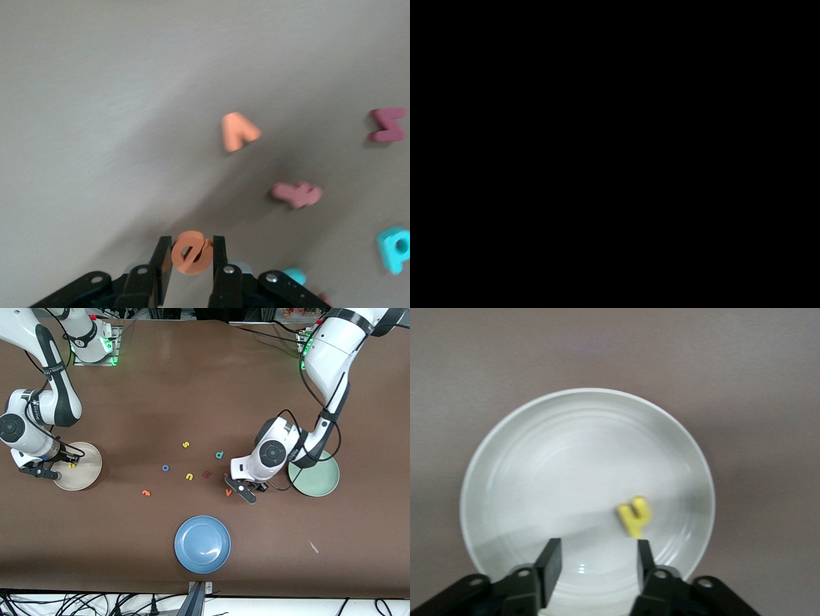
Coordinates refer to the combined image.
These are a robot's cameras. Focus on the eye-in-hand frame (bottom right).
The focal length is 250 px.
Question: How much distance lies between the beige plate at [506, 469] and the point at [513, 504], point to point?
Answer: about 3.0 cm

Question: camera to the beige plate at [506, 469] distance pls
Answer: about 19.5 cm

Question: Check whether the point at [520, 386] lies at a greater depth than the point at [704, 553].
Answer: no

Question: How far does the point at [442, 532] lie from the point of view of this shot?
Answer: about 21.1 cm

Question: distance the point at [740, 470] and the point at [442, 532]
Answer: about 26.8 cm

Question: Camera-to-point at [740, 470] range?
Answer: about 22.5 cm

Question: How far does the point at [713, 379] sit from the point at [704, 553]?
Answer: about 16.1 cm

